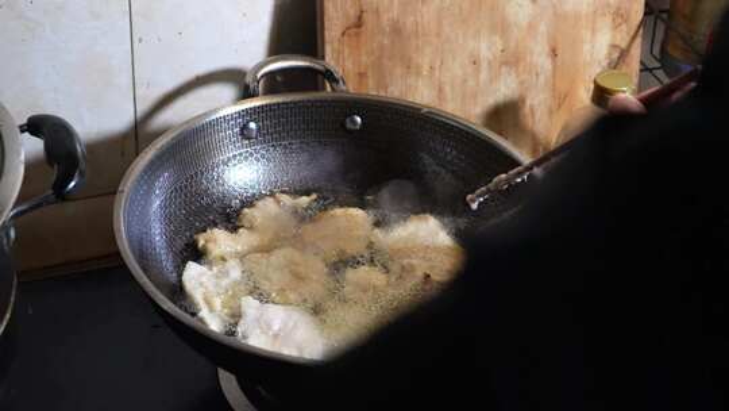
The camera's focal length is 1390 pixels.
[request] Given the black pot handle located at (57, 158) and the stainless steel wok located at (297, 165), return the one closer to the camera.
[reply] The black pot handle.
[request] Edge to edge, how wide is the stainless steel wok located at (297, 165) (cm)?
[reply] 32.4 cm.
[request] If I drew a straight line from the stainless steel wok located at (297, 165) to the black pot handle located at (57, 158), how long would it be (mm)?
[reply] 265 mm.
